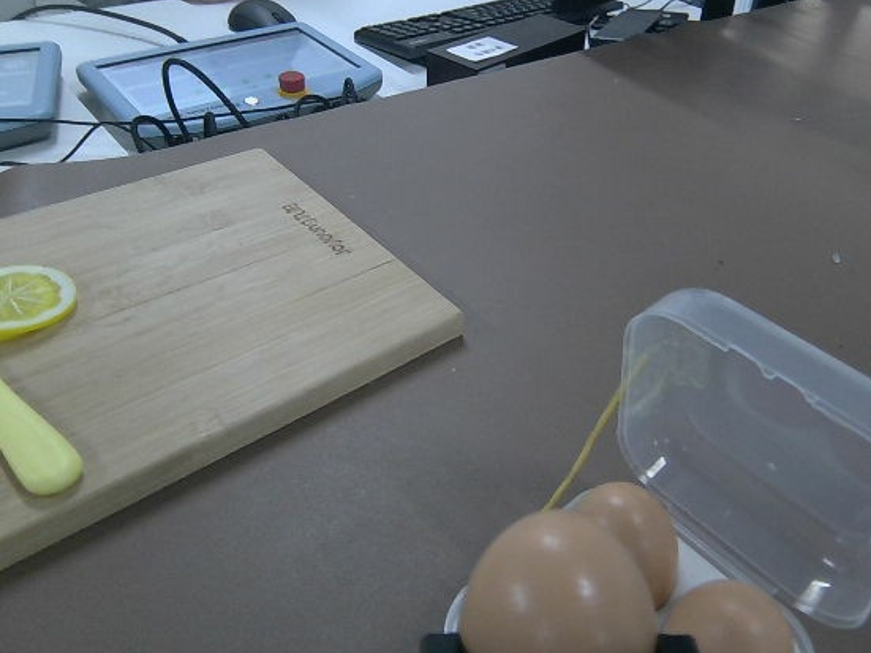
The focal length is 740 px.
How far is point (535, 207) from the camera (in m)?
0.536
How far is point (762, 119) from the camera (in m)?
0.700
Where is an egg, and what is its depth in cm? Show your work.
Location: (554, 588)
Opposite edges: (470, 581), (644, 581)
Span in pixels = 644 - 470 = 174 px
True span ≈ 3.6 cm
Distance = focal length · true span / span in pixels = 740 · 3.6 / 174 = 15.3 cm
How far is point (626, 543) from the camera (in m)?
0.251
